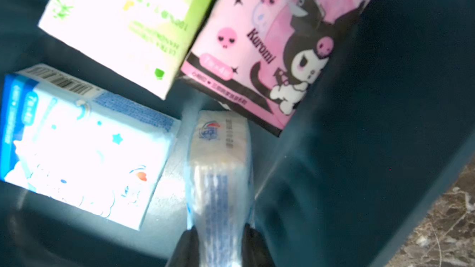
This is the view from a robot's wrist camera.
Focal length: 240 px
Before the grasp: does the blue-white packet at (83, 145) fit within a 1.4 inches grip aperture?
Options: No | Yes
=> No
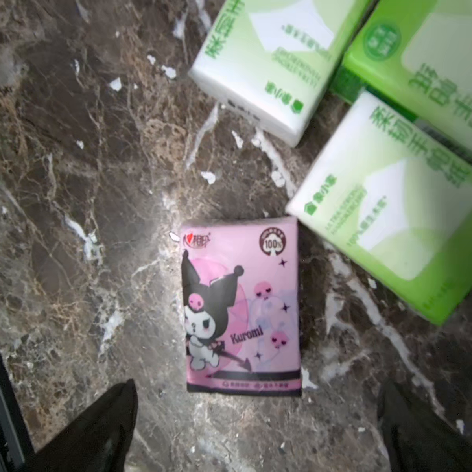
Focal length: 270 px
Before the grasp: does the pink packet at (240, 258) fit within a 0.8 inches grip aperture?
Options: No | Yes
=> No
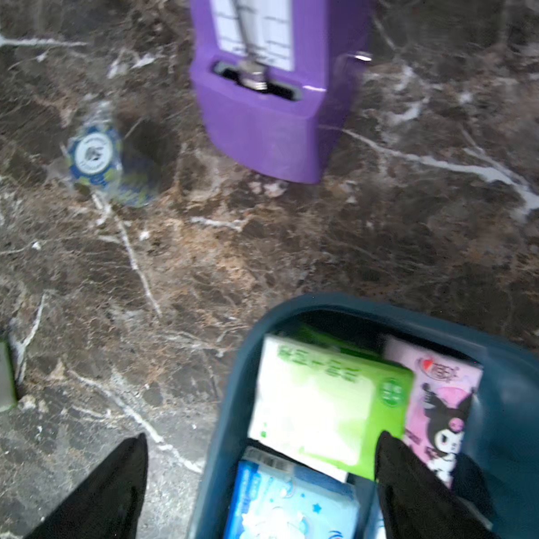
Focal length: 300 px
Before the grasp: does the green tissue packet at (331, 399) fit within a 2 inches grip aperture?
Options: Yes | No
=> No
